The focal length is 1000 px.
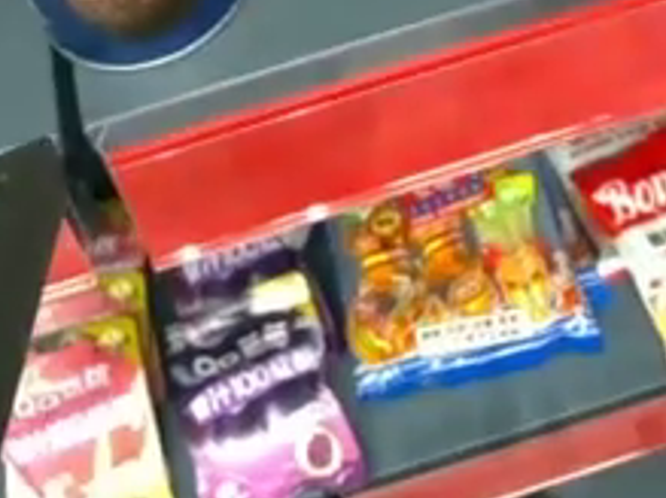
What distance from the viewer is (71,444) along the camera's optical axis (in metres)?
0.66

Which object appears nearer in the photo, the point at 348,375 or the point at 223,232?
the point at 223,232

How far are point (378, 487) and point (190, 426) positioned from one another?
13.1 centimetres

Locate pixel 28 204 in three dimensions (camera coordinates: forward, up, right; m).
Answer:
(0.120, 0.005, -0.036)

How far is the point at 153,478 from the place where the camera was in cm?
65.5

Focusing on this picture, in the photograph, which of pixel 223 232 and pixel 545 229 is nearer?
pixel 223 232

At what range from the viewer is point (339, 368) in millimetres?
670

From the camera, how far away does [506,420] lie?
64.2cm

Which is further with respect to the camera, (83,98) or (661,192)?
(661,192)

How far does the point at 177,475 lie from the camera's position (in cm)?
66.5

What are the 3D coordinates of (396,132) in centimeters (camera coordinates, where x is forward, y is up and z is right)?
(29.0, 3.4, 1.9)

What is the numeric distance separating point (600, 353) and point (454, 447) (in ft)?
0.37

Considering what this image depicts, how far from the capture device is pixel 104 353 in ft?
2.21

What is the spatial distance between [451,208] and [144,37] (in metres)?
0.42

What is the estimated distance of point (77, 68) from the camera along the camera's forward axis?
303 mm

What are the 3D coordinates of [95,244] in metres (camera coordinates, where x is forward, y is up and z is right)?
(0.304, 0.001, -0.070)

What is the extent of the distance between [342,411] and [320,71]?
40.9cm

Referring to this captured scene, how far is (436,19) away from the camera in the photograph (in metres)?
0.28

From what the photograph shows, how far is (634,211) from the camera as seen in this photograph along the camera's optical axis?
0.65 metres

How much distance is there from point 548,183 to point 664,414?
0.564 feet

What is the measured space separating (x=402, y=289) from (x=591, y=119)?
37.1 centimetres
